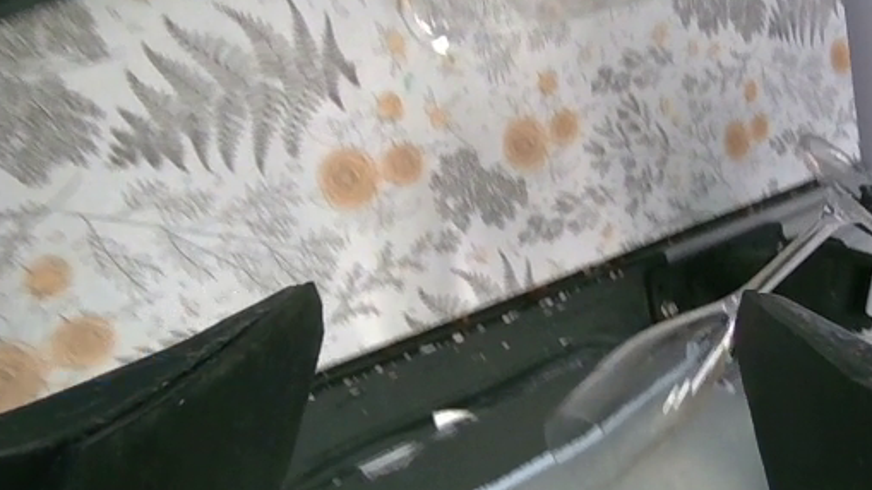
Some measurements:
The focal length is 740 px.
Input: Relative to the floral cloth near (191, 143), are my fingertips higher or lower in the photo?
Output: lower
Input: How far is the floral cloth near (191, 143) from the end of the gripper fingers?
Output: about 34.1 cm
